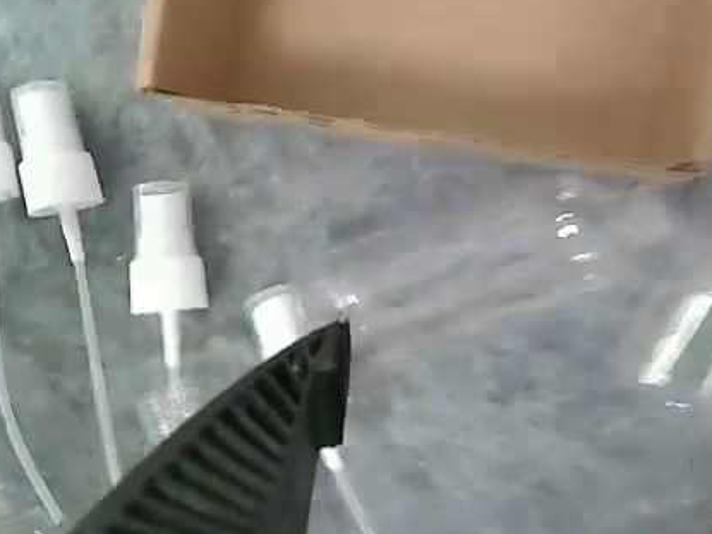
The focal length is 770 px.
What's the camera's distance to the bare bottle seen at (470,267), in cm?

Approx. 26.1 centimetres

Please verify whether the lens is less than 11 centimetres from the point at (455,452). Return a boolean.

False

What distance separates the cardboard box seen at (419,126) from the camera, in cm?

Approx. 27.6 centimetres

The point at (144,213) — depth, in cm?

Approx. 27.5 centimetres

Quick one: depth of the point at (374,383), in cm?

Approx. 26.7 centimetres

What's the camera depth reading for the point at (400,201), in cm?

Approx. 26.6 centimetres

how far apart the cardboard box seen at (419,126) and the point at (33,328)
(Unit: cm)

Approx. 15.4 centimetres

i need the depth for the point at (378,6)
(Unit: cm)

Approx. 28.2 centimetres

